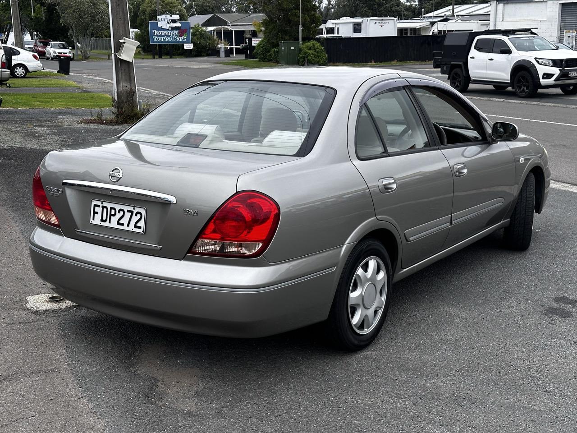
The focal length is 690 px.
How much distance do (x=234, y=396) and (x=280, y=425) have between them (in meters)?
0.36

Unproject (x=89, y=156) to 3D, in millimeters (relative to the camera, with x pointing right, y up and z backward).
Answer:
(-1038, 311, -3604)

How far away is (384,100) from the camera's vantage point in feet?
14.0

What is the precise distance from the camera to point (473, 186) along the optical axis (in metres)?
4.80

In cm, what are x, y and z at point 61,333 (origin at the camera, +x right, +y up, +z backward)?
(-132, -68, -402)

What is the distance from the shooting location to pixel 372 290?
12.6 feet

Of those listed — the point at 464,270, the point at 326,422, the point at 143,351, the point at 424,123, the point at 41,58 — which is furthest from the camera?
the point at 41,58

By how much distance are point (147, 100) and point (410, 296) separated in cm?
1612

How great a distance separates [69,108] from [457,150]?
14802 millimetres

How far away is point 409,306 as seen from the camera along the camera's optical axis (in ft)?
15.0

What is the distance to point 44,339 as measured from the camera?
3928mm

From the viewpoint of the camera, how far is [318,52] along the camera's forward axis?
148 ft

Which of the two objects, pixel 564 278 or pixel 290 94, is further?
pixel 564 278

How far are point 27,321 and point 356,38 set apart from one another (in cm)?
4628

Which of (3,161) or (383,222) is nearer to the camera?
(383,222)

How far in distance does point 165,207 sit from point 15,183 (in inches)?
223

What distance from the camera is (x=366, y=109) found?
158 inches

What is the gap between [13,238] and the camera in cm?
599

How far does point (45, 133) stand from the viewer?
12.5m

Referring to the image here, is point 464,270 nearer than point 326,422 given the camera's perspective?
No

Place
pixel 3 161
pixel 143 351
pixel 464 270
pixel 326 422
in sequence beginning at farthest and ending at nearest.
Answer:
pixel 3 161 > pixel 464 270 > pixel 143 351 > pixel 326 422

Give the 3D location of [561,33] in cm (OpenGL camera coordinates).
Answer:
(1486, 994, -3756)

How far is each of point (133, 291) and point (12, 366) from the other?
0.87 meters
